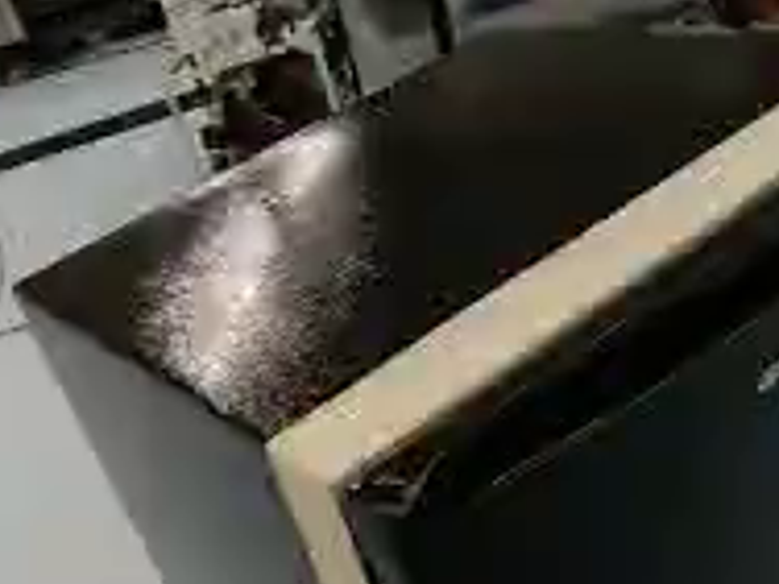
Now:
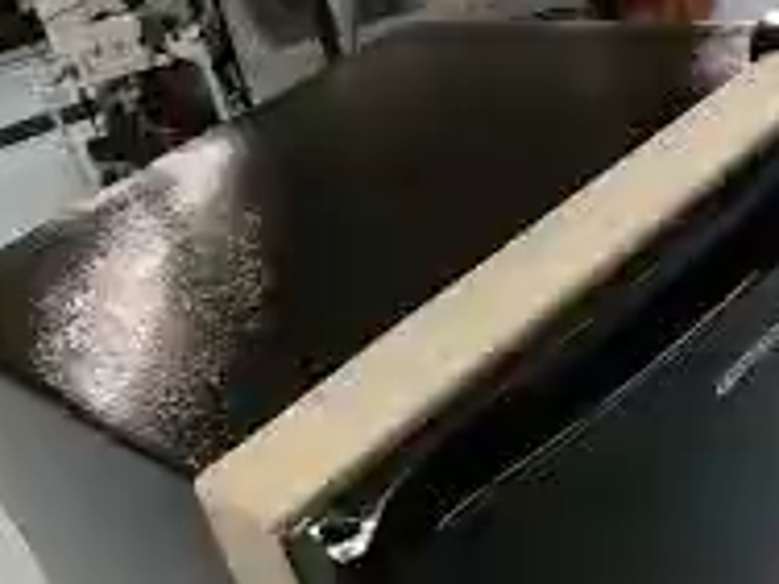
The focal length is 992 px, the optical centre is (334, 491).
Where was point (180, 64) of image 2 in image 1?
[294, 54]
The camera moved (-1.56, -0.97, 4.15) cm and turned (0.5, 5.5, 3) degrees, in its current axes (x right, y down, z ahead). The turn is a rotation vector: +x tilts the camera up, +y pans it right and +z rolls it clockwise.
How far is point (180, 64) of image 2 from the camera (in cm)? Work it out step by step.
In image 1: (294, 54)
Lens distortion: small
Corrected for the turn = (294, 54) rotated by (-0.5, -5.5, -3) degrees = (175, 65)
Parallax in x = 175 - 180 = -5 px, too small to triangulate
Depth by eye: about 295.6 cm
